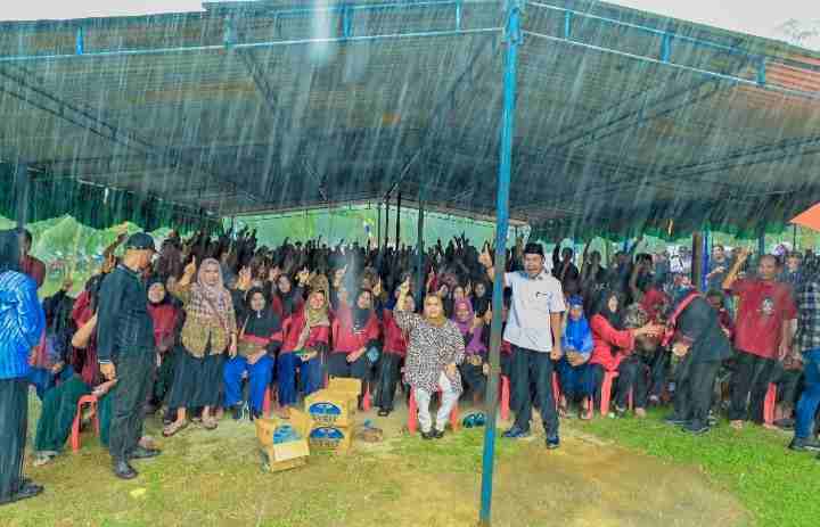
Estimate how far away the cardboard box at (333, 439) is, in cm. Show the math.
Edges: (309, 436), (351, 440)
Real size ≈ 35.4 cm
Size in the image = √((351 − 309)² + (440 − 436)²) = 42 px
Focal length ≈ 530 px
Depth = focal length × real size ÷ size in the image = 530 × 35.4 ÷ 42 = 446.7 cm
